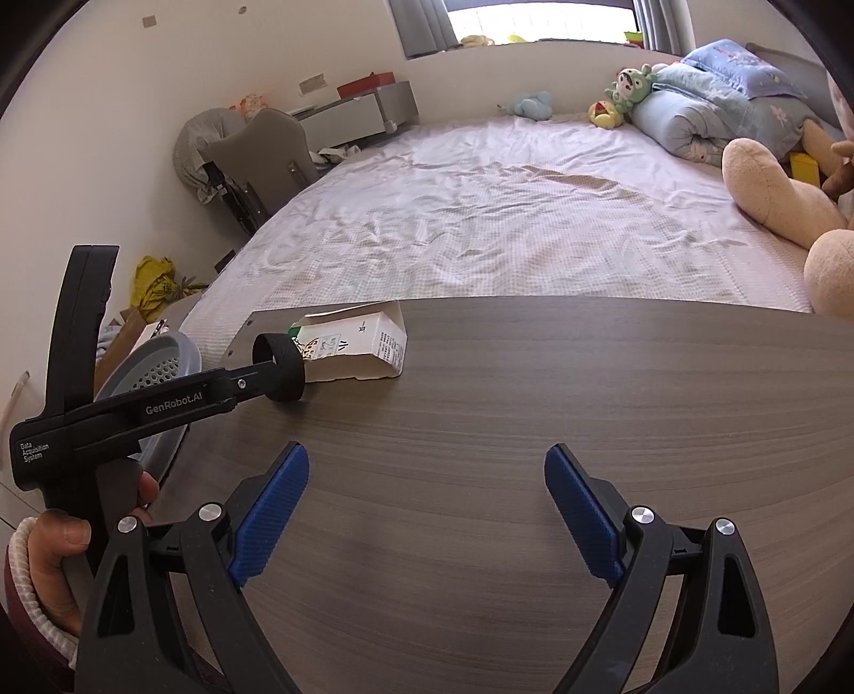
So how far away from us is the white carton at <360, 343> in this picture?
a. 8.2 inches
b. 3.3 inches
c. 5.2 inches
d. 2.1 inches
a
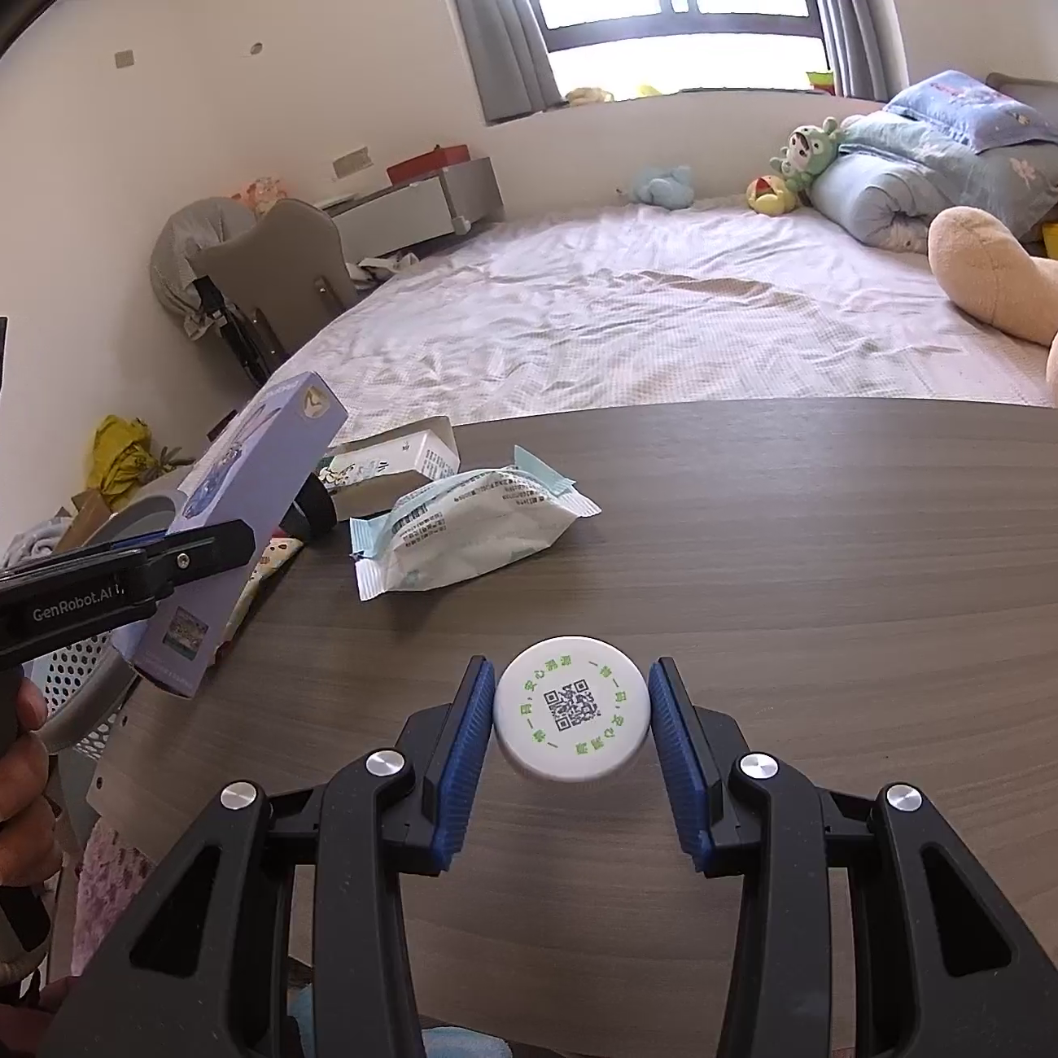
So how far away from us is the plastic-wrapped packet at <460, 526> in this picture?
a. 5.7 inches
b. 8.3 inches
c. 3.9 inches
b
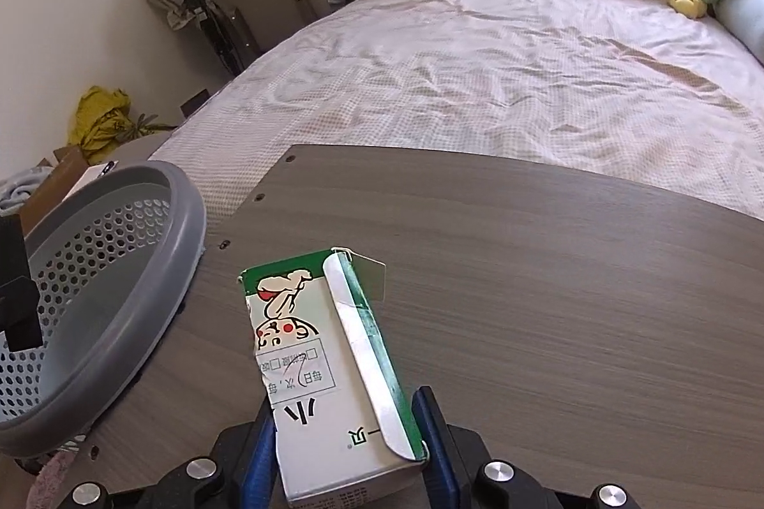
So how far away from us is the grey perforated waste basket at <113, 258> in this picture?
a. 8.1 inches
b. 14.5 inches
b
